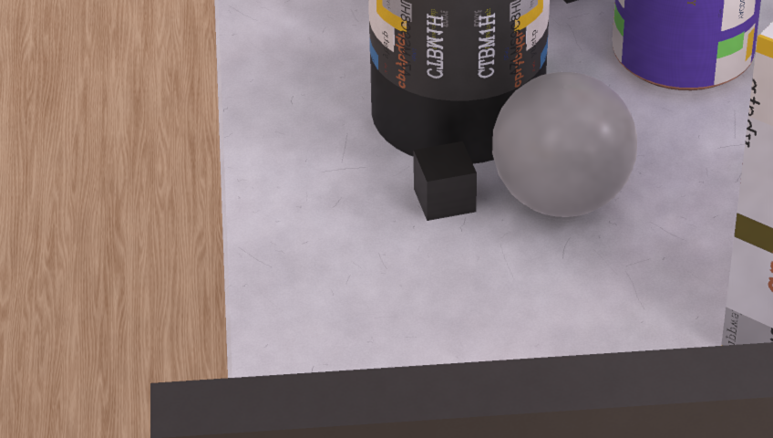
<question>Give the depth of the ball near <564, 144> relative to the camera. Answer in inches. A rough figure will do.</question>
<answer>40 inches</answer>
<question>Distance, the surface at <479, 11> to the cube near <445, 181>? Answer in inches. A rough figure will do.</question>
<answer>3 inches</answer>
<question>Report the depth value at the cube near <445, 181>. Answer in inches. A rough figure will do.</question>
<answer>42 inches</answer>
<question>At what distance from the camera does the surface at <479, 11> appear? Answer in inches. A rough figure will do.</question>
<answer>41 inches</answer>
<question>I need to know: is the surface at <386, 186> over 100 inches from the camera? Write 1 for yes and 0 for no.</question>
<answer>0</answer>
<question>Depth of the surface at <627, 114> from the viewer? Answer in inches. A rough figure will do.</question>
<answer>41 inches</answer>
